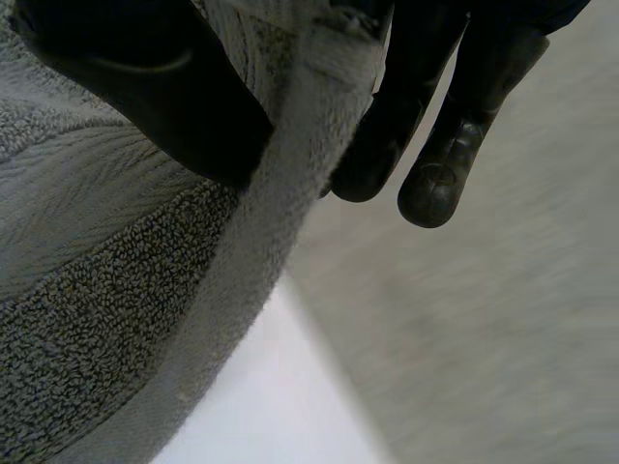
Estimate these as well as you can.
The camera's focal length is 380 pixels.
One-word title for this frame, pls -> Towel
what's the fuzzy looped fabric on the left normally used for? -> Drying things off
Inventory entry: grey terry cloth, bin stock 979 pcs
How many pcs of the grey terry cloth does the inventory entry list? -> The entry lists 979 pcs.
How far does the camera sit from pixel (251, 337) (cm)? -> about 50.5 cm
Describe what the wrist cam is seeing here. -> Black gripper fingers are at the top, holding or touching the edge of a grey textured cloth that looks like terry towelling. Below it is a plain white surface, and the right side is a blurry grey-beige background.
